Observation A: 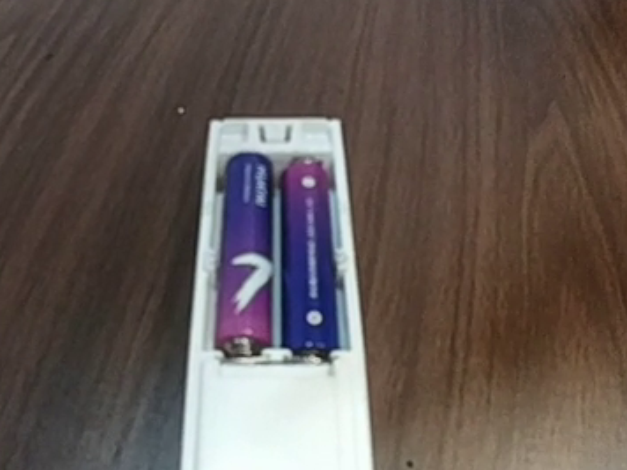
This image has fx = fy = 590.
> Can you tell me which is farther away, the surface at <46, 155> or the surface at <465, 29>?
The surface at <465, 29>
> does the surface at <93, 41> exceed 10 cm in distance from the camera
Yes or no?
Yes
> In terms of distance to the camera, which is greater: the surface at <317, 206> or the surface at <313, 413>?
The surface at <317, 206>
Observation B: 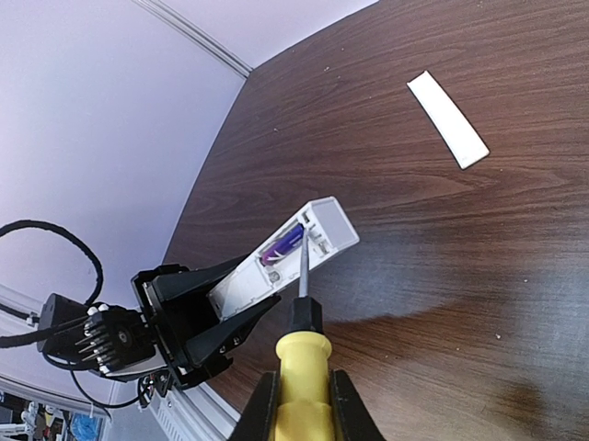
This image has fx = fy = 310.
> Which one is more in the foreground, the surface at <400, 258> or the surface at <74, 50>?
The surface at <400, 258>
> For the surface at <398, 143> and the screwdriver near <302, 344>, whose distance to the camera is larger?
The surface at <398, 143>
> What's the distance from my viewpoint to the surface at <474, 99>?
26.0 cm
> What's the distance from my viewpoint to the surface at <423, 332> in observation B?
21.1 cm
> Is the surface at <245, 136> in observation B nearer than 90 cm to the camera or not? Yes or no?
Yes
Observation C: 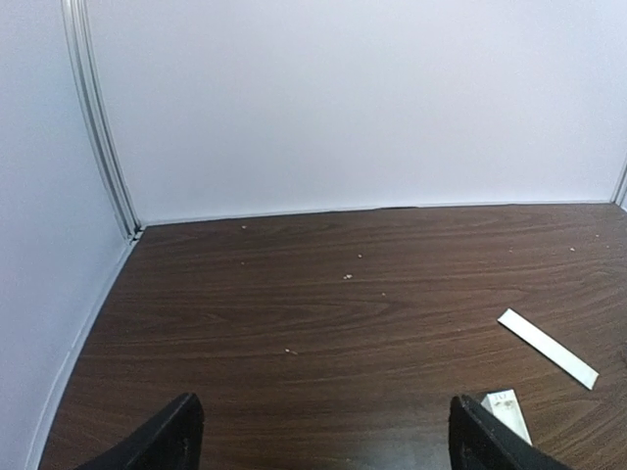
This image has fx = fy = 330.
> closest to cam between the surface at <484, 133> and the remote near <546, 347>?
The remote near <546, 347>
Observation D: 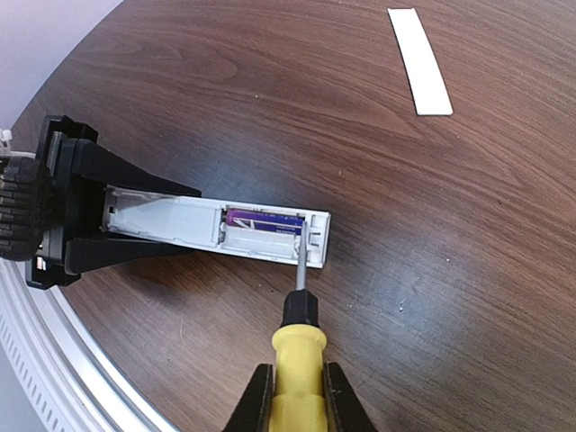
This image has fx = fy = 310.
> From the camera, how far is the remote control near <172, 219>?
16.8 cm
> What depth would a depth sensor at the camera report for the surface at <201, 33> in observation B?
74.5 cm
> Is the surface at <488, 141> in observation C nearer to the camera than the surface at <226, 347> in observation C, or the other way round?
The surface at <226, 347> in observation C
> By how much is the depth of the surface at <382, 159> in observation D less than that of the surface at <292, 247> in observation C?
29.8 cm
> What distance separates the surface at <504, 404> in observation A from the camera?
11.5 cm
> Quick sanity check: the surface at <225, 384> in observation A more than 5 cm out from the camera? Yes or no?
Yes
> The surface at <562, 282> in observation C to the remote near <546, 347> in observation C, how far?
14.5 cm
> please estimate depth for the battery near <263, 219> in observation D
16.1 cm
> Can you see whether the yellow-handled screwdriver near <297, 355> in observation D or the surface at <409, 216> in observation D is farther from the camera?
The surface at <409, 216> in observation D
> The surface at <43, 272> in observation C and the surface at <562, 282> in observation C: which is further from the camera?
The surface at <562, 282> in observation C
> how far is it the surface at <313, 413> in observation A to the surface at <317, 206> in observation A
4.2 cm
